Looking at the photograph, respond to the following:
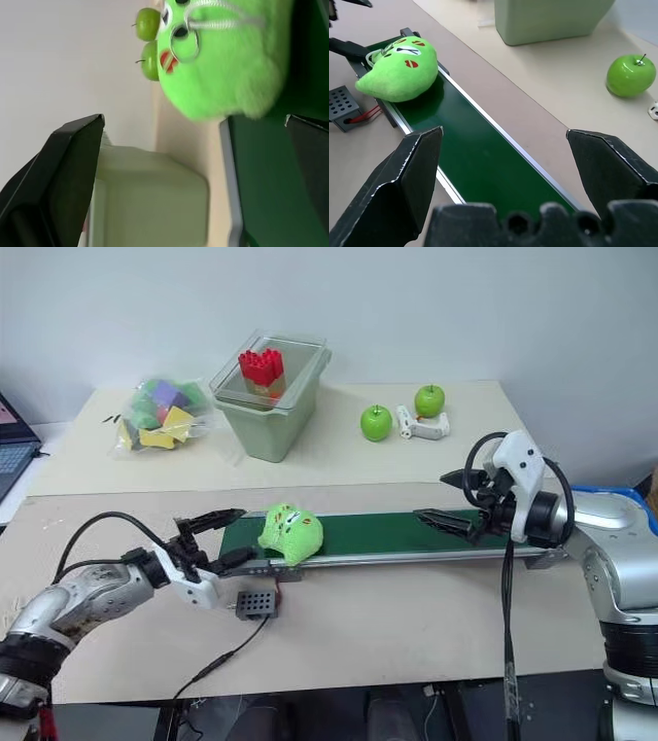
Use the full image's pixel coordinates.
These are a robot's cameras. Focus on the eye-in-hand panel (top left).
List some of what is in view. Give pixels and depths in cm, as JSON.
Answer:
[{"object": "toy", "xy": [234, 29], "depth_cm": 10.7}]

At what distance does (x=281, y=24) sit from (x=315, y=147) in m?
0.050

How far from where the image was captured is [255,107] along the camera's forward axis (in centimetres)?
11.2

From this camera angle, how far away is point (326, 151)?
0.077m

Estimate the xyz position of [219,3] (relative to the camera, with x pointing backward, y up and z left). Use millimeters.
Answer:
(-109, 49, -22)

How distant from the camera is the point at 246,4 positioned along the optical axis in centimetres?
10.3

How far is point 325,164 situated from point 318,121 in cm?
1.6

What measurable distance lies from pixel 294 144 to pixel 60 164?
0.078 metres

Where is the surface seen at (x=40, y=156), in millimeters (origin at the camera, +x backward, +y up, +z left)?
(-69, -8, 30)

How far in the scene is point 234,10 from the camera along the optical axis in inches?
4.17

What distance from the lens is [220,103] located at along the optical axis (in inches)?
4.73

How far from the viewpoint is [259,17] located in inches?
4.01

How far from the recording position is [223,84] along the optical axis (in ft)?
0.382

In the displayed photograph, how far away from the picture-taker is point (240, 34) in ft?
0.349

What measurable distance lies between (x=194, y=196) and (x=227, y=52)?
280 mm

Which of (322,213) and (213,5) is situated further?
(213,5)

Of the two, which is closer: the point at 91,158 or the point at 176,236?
the point at 91,158

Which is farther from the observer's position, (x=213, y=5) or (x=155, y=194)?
(x=155, y=194)
